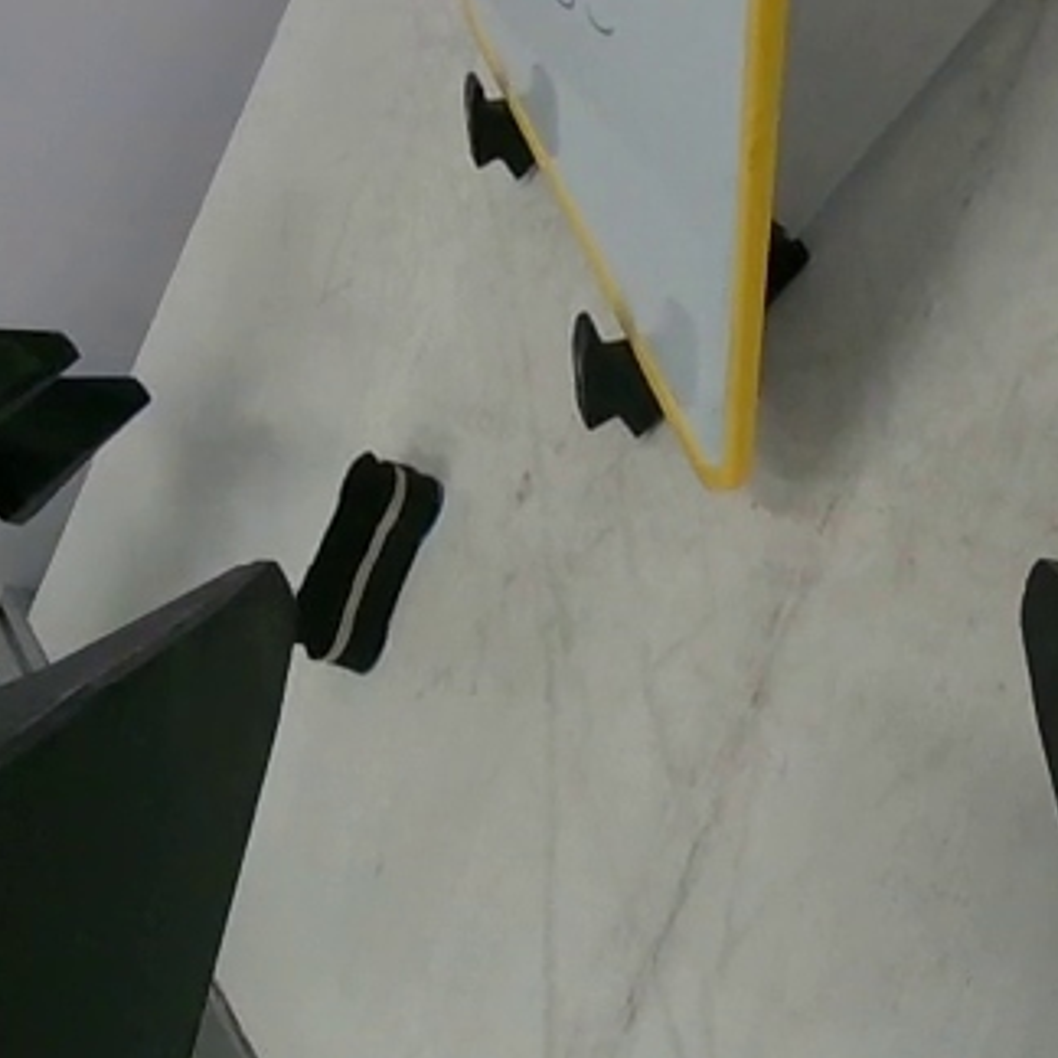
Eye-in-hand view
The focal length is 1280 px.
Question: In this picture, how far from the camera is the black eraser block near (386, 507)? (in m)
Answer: around 0.43 m

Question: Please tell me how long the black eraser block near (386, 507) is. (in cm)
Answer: around 7 cm

